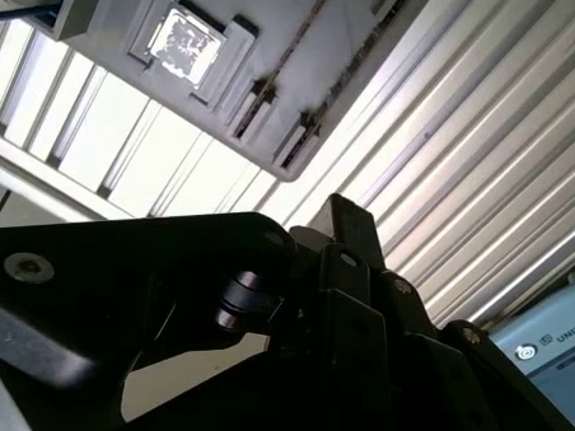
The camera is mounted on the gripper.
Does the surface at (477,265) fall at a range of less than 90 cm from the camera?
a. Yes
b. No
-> a.
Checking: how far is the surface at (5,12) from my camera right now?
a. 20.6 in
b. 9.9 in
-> b.
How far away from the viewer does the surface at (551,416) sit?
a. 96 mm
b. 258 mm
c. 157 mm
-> a.
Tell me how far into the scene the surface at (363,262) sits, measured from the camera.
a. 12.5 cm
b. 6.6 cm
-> a.
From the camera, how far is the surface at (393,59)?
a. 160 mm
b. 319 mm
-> b.
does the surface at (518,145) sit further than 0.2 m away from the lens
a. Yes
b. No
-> a.
